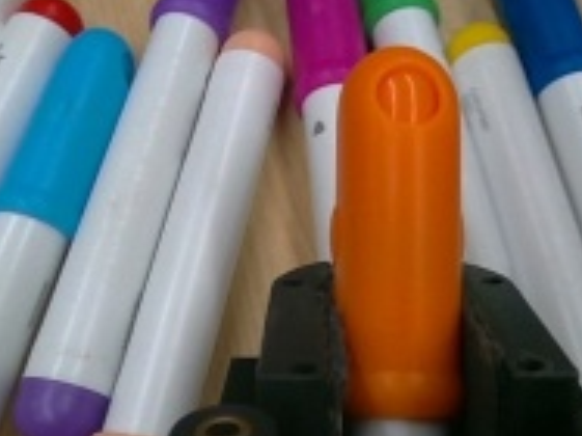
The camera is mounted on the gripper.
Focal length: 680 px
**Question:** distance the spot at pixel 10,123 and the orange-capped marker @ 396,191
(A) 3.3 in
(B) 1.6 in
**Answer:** A

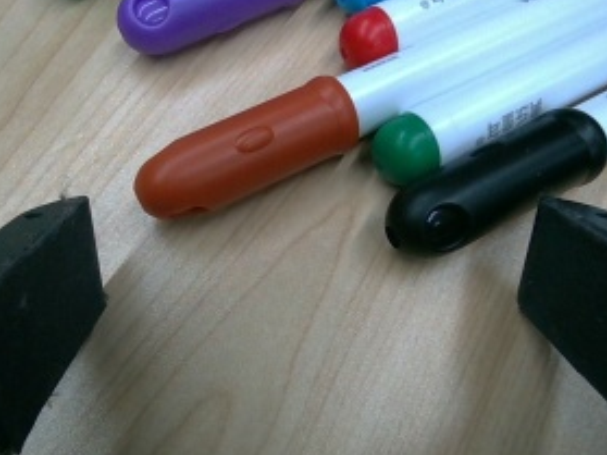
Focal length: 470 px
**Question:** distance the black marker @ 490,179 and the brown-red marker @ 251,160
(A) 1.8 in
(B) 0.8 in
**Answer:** A

